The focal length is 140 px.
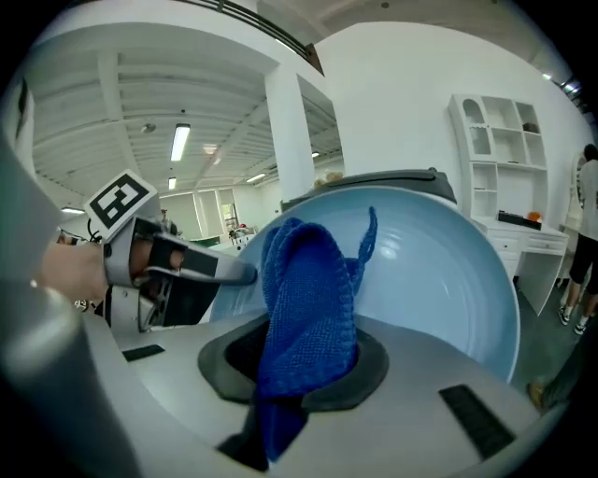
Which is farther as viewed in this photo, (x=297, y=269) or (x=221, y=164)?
(x=221, y=164)

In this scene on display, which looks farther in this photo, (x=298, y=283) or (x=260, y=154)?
(x=260, y=154)

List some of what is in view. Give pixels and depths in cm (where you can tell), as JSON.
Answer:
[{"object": "plate", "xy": [439, 272]}, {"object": "cloth", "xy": [306, 317], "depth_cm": 6.6}]

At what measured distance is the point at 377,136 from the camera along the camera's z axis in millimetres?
1307

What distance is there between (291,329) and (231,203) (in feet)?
19.070

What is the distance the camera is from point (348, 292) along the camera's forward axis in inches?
2.68

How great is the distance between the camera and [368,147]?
141.5 centimetres

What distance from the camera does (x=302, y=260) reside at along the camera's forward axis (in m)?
0.081

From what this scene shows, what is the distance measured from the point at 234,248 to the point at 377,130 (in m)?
3.413

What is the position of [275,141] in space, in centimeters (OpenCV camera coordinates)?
(-18.8, -84.4, 109.3)

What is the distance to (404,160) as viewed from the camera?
1208 millimetres

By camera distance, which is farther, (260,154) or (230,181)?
(230,181)

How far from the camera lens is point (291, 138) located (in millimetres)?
991

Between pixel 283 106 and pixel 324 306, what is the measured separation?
57.34 inches

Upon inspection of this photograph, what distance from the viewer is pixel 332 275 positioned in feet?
0.243

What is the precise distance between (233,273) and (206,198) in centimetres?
581.8

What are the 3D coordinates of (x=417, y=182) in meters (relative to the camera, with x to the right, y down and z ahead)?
(0.354, -0.162, 0.326)

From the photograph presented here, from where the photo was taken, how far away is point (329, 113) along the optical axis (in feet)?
5.841
